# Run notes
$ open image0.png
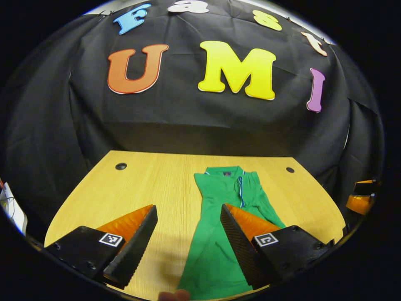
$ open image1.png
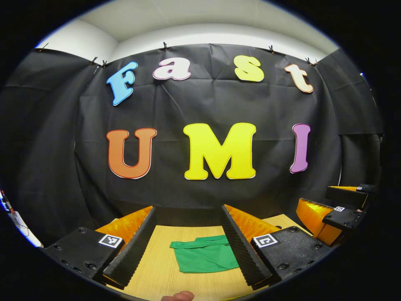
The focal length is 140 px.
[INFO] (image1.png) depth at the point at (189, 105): 26.8 inches.
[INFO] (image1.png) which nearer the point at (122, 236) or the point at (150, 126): The point at (122, 236).
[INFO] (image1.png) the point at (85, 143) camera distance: 24.6 inches.
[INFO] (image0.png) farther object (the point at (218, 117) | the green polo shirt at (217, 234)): The point at (218, 117).
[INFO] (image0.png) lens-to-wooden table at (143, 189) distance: 15.5 inches.
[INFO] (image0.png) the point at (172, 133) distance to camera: 23.5 inches.
